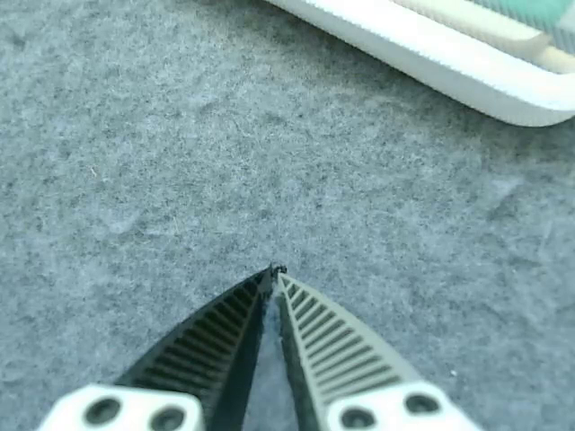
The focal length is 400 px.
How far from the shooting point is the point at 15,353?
14.8 cm

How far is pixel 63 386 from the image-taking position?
0.472 ft

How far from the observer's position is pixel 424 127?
13.3cm

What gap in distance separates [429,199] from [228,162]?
0.226 feet

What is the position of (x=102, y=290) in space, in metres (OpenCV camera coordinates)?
(-0.066, 0.028, 0.145)

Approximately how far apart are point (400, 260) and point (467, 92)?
0.06 metres

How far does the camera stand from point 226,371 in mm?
88

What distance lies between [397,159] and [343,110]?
25mm

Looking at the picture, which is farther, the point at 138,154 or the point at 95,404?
the point at 138,154

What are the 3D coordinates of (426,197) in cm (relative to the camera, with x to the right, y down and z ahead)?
(4.5, -0.5, 13.1)

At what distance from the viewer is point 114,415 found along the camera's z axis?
7.0cm

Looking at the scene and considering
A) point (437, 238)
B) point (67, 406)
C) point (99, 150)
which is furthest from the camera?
point (99, 150)

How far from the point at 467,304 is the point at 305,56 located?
0.10m

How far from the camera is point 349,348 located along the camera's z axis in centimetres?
9.1

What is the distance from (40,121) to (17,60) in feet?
0.09

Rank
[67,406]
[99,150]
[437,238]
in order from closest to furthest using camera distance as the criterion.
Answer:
1. [67,406]
2. [437,238]
3. [99,150]

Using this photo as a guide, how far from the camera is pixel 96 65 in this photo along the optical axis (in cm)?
15.4

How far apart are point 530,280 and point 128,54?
0.519 feet

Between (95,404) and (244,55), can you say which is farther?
(244,55)

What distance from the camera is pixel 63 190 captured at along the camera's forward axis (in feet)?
0.49

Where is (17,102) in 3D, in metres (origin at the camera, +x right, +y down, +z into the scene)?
(-0.105, -0.043, 0.158)

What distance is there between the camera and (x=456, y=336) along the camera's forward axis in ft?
0.41
